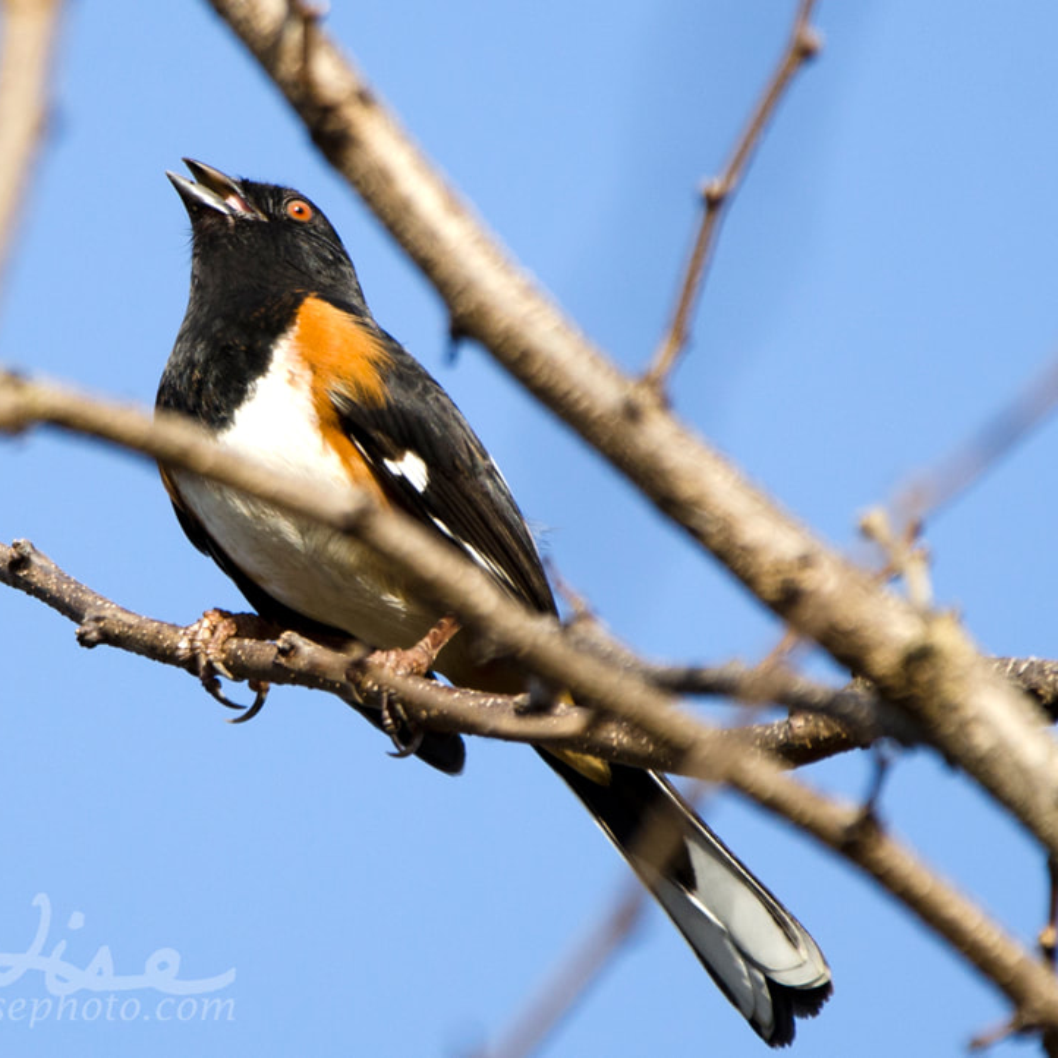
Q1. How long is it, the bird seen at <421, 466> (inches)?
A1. 7.3 in.

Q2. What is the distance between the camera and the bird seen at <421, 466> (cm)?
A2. 37.3 cm.

